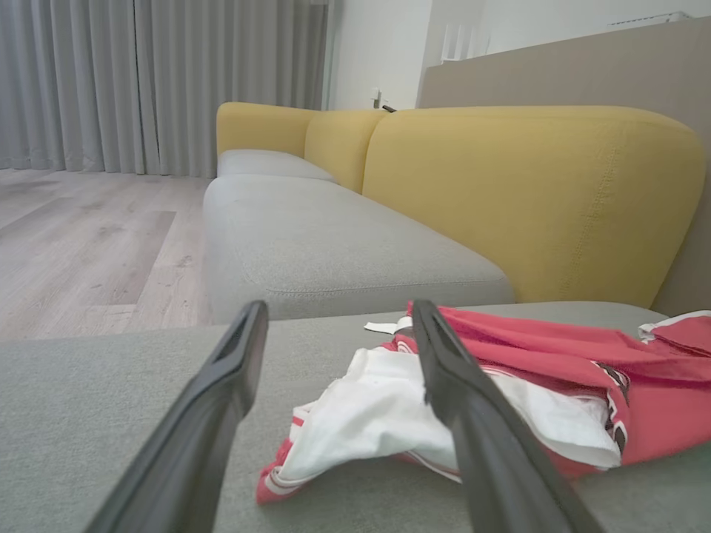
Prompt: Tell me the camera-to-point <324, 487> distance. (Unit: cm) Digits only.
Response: 19.8

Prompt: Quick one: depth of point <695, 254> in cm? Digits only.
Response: 75.8

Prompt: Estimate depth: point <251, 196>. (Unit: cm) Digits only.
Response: 102.8

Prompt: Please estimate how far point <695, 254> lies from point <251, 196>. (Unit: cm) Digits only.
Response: 105.2

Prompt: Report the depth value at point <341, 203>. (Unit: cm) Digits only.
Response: 103.3

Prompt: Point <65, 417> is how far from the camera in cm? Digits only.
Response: 22.4

